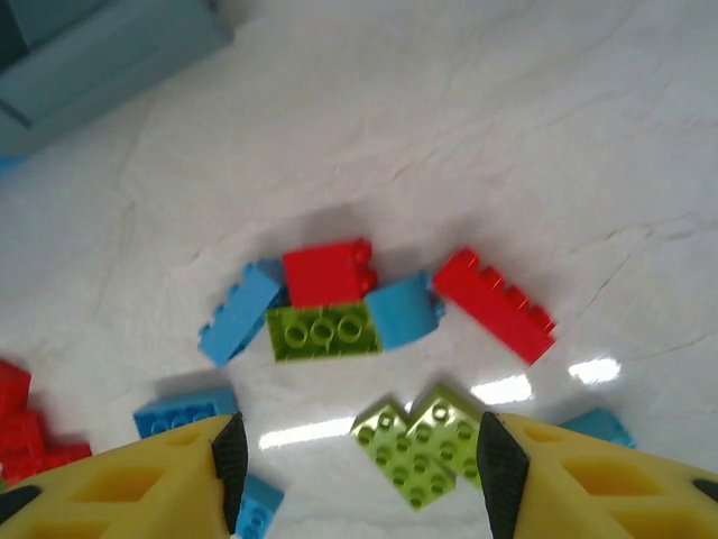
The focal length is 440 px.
For the surface at (487, 386) versus the red brick at (494, 303), the deeper object is the surface at (487, 386).
In the real scene, the red brick at (494, 303) and the surface at (334, 250) are separated by 8.3 centimetres, point to point.
The distance from the surface at (487, 386) to the surface at (235, 250) is 17.0 centimetres.
Comparing how far the surface at (334, 250) and the surface at (235, 250) are from the camera, the nearer is the surface at (334, 250).
The distance from the camera to the surface at (643, 127) comes out to 21.2 centimetres.
Looking through the camera, the surface at (192, 147) is about 26.8 centimetres away.
The photo places the surface at (190, 514) at a depth of 6.5 centimetres.
